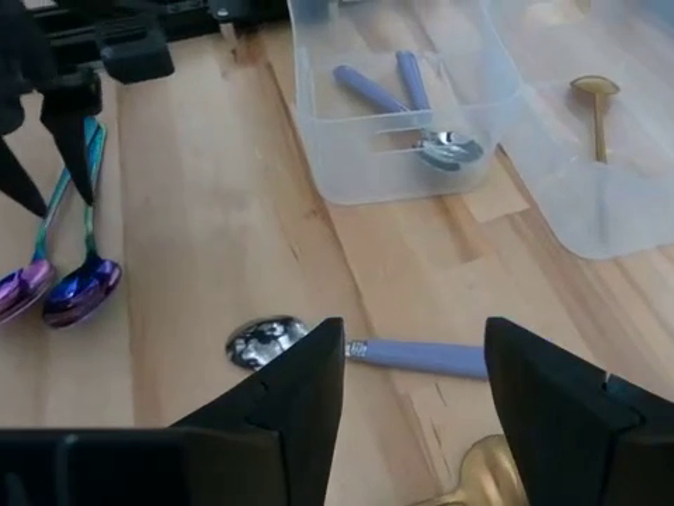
Input: Should an alarm that triggers when the gold spoon at <489, 458> is right of the gripper in the camera view stay silent?
a. no
b. yes
Output: a. no
Input: To tow the gold spoon at <489, 458> toward the nearer side edge of the picture, do you pull it right?
a. no
b. yes
Output: b. yes
Input: Laying a cloth over one half of the frame, left or right, which half leaves the iridescent spoon at <87, 286> covered?
a. right
b. left
Output: b. left
Input: If two balls were rolled at equal speed straight from the camera, one to the lavender handle at <430, 357> and one to the lilac handle at <348, 78>, which object would be hit first, the lilac handle at <348, 78> or the lavender handle at <430, 357>?
a. the lilac handle
b. the lavender handle
Output: b. the lavender handle
Input: Sliding a ruler held flat across the picture from its bottom edge upward, which of the lilac handle at <348, 78> or the lavender handle at <430, 357> does the ruler reach first?
a. the lavender handle
b. the lilac handle
Output: a. the lavender handle
Input: Should the gripper head left in the camera's view if it wants to get sideways closer to the iridescent spoon at <87, 286>?
a. no
b. yes
Output: b. yes
